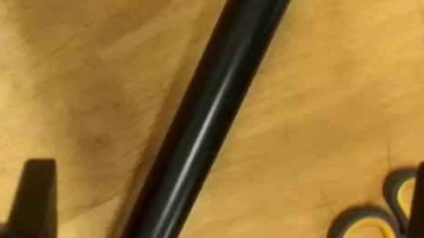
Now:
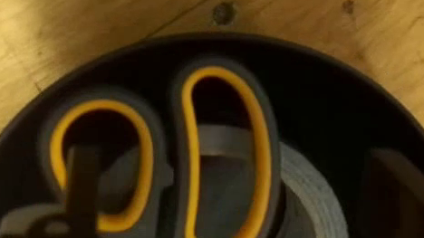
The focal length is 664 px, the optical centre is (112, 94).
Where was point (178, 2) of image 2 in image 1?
out of view
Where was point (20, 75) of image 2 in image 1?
out of view
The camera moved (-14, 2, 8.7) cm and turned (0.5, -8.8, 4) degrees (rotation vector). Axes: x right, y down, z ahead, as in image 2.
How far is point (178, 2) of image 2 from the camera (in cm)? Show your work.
Match in image 1: out of view, so can't triangulate
Depth by eye ≈ 26.6 cm
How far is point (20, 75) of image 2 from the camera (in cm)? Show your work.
Match in image 1: out of view, so can't triangulate
Depth by eye ≈ 27.5 cm
